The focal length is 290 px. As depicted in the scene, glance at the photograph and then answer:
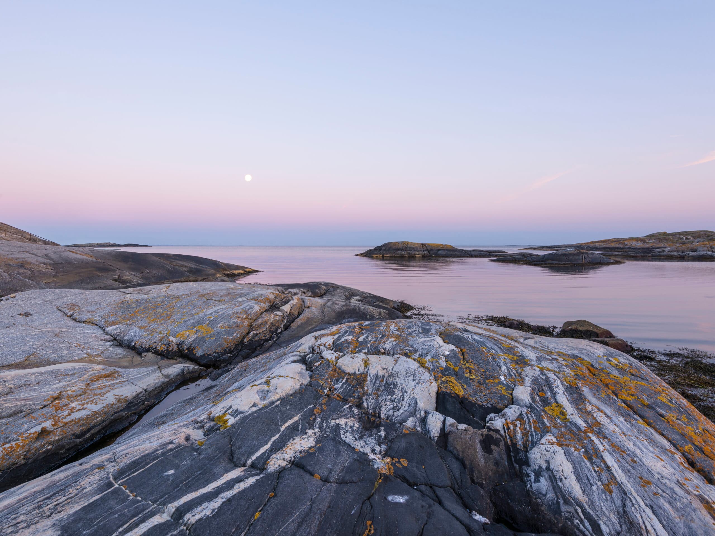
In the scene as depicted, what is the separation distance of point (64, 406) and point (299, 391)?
12.3 feet

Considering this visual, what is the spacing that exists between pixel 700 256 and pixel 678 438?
70.4 meters

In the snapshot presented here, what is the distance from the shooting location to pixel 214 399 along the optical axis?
14.3 ft

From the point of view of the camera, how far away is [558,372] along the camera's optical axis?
3.93m

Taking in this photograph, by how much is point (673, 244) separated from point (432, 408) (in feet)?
296

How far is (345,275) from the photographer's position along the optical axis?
3225cm

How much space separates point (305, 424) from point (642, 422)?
153 inches

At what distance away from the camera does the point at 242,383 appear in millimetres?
4352

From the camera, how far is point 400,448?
3135 mm

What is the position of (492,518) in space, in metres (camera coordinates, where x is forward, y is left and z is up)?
(2.66, -1.23, -2.27)

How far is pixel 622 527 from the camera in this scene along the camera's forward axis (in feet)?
8.17

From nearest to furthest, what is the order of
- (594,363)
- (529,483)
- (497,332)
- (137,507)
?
(137,507) < (529,483) < (594,363) < (497,332)

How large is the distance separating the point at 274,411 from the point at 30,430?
11.3 ft

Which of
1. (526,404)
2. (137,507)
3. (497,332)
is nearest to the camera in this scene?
(137,507)

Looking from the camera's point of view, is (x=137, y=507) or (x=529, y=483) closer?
(x=137, y=507)

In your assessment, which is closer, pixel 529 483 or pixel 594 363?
pixel 529 483

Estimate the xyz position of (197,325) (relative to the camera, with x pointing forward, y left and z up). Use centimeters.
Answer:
(737, 404, -145)

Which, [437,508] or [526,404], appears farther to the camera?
[526,404]

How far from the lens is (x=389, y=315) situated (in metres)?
11.9

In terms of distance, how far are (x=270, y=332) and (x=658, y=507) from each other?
7413mm

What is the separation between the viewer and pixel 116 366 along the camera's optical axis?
6090 millimetres

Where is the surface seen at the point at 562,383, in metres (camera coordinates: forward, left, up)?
(3.76, -2.64, -1.49)

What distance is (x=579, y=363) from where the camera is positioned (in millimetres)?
4215
